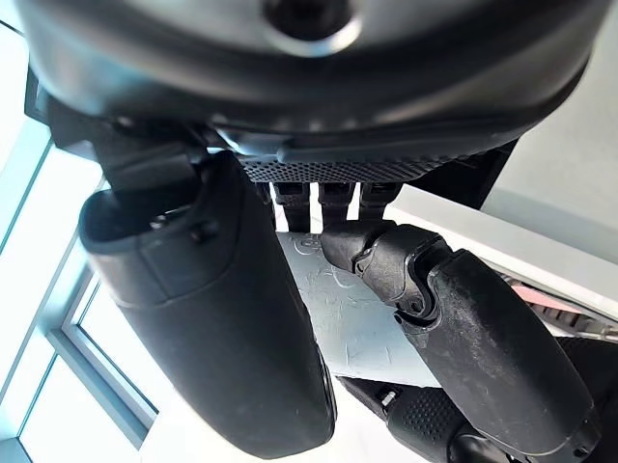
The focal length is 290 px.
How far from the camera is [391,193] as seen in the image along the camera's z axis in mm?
112

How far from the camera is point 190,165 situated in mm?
53

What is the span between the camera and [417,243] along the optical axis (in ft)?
0.26

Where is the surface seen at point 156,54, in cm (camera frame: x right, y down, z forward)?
(-2.2, -2.8, 4.3)

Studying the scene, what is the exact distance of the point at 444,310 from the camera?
7.6cm

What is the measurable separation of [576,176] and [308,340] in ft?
1.47

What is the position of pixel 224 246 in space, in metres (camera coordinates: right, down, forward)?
(-0.016, 0.001, 0.056)

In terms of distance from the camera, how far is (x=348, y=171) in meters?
0.09

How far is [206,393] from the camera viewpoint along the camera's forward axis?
0.07m

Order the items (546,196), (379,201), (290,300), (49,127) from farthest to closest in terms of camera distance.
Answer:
(546,196) > (379,201) > (290,300) > (49,127)

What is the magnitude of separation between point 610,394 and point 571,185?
0.36 metres

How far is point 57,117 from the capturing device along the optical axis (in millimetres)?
50

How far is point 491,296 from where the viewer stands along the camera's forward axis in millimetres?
79

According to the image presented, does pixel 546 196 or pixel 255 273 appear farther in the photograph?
pixel 546 196

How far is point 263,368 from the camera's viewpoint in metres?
0.07

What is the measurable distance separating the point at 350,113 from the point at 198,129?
27 millimetres

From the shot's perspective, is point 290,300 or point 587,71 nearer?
point 290,300

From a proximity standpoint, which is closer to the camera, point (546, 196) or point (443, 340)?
point (443, 340)

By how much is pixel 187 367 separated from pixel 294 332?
25 millimetres

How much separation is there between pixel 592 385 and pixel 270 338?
0.408 ft

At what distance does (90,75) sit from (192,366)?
5.7 centimetres

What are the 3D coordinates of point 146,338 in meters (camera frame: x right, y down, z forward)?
(-0.034, 0.020, 0.061)

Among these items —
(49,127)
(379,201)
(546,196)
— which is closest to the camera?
(49,127)
